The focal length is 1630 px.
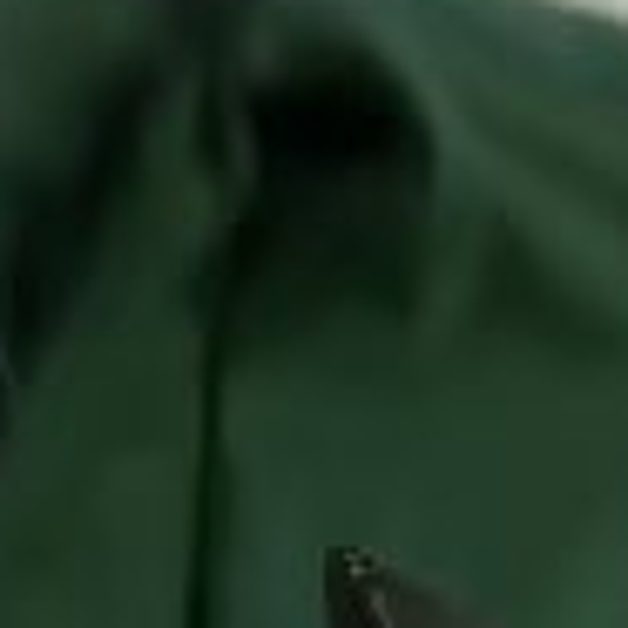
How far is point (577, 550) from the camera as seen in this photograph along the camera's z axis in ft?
1.216

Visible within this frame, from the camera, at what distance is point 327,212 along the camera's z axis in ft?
1.088

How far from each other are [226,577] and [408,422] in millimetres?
53

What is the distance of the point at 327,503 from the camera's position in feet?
1.096

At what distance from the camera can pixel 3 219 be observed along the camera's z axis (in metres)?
0.294

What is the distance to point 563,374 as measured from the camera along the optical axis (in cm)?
36.7

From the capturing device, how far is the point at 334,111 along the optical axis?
33.1cm

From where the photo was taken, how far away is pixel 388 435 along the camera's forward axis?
0.342 meters

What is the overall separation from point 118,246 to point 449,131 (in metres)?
0.081

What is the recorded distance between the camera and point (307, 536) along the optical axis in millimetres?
332

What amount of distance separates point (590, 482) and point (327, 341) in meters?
0.078

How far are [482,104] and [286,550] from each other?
104 mm

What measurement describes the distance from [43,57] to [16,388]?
0.201ft

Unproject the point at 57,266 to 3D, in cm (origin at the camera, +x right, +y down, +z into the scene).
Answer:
(-4.8, -0.9, 30.0)

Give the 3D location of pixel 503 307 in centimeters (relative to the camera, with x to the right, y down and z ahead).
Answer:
(4.0, -0.1, 35.7)

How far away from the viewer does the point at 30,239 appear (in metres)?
0.297

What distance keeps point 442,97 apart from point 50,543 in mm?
125

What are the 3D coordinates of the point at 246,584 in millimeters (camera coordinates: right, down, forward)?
(-13, 54, 324)
